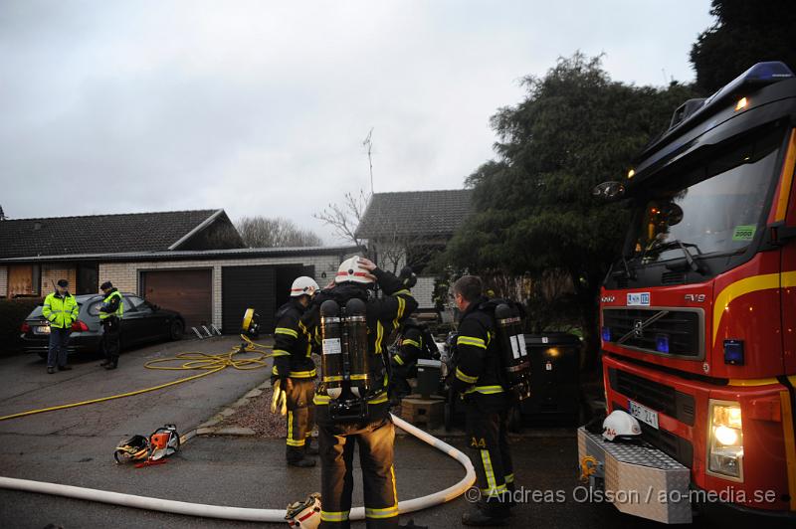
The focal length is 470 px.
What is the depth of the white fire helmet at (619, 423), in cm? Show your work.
Edge pixels: (602, 426), (640, 426)
Actual size ≈ 26.6 cm
Apparent size = 640 − 602 = 38 px
Depth = focal length × actual size ÷ apparent size = 470 × 26.6 ÷ 38 = 329.0 cm
